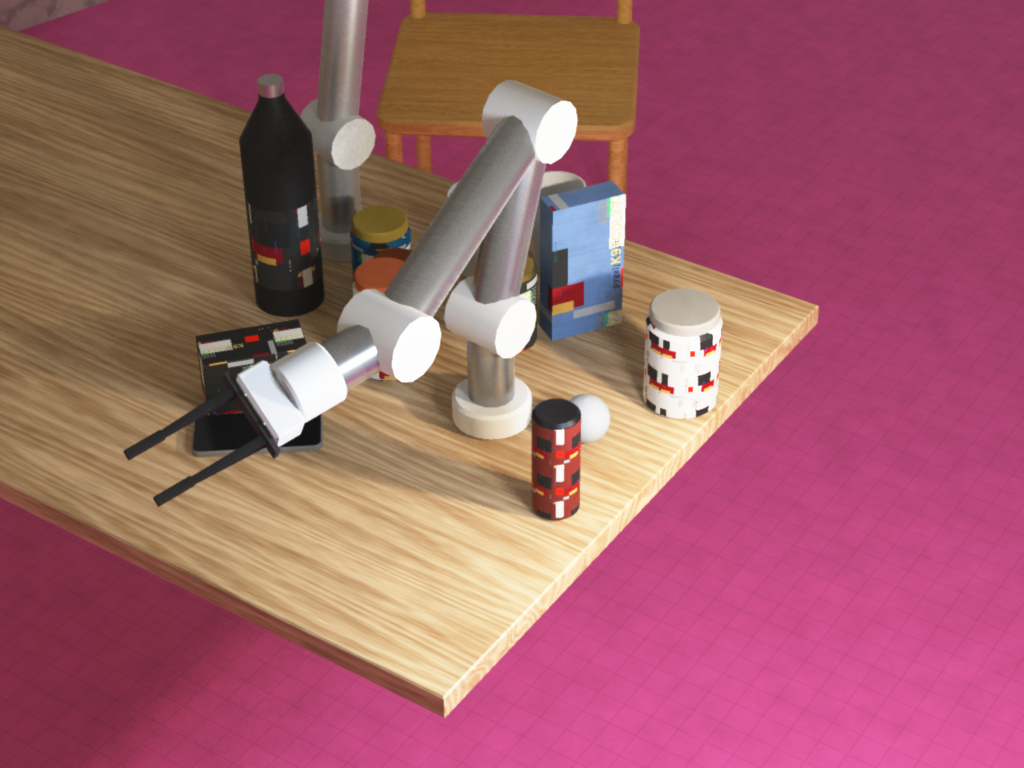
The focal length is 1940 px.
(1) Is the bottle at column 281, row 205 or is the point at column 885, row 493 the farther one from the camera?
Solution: The point at column 885, row 493
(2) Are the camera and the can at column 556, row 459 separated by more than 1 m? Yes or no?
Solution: Yes
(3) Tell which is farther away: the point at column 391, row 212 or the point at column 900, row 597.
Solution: The point at column 900, row 597
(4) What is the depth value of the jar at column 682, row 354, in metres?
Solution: 2.21 m
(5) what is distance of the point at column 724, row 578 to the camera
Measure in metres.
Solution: 3.03 m
